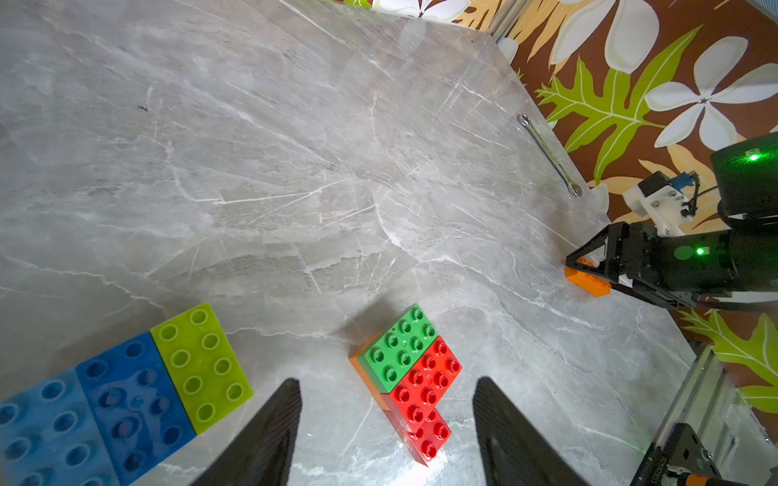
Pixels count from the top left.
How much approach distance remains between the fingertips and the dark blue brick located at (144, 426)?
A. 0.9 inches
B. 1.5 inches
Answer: A.
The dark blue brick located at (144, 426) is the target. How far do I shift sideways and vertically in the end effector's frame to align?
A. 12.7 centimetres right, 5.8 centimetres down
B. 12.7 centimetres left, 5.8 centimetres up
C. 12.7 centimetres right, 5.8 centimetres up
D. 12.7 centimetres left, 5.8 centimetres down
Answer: D.
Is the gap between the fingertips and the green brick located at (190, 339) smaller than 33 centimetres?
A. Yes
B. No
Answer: A.
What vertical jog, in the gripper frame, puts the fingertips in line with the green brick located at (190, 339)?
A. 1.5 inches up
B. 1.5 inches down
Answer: B.
